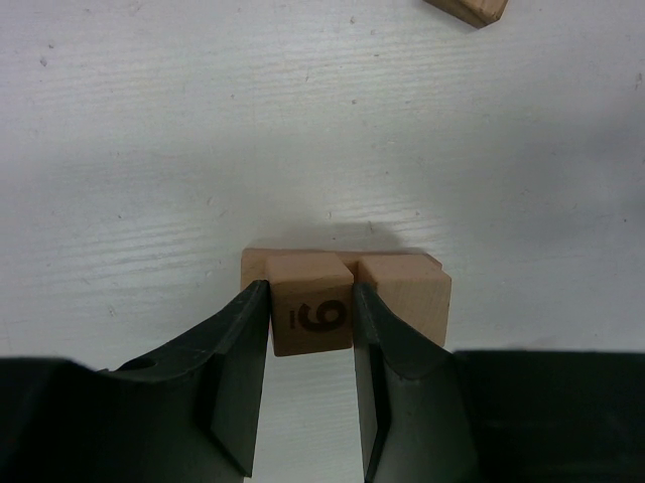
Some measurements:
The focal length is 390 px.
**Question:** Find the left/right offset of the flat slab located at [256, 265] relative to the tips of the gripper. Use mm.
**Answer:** 22 mm left

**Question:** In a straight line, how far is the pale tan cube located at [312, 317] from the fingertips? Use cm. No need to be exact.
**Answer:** 1 cm

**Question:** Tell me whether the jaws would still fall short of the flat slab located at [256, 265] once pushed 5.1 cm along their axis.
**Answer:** no

